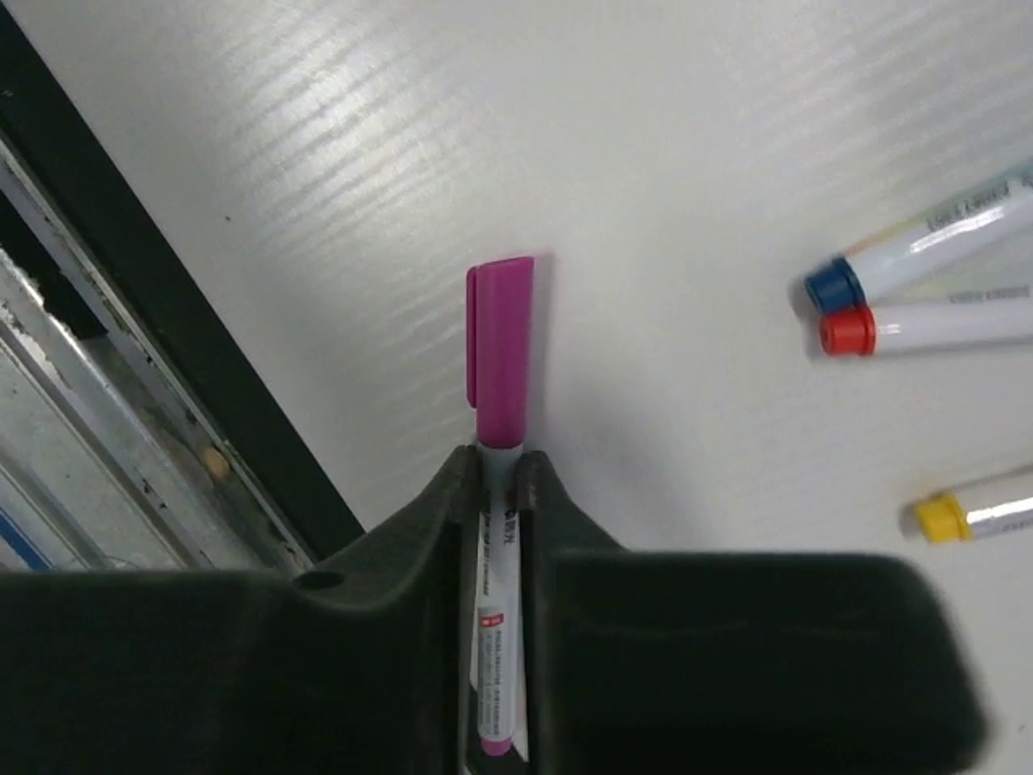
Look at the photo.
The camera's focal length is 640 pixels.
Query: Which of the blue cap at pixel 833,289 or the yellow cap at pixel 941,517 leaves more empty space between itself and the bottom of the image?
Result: The blue cap.
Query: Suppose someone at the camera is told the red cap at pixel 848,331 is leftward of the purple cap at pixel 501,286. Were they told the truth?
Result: No.
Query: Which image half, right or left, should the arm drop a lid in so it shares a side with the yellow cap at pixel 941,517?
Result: Right.
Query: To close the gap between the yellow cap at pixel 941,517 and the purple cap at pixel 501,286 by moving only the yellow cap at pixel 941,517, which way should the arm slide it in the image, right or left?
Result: Left.
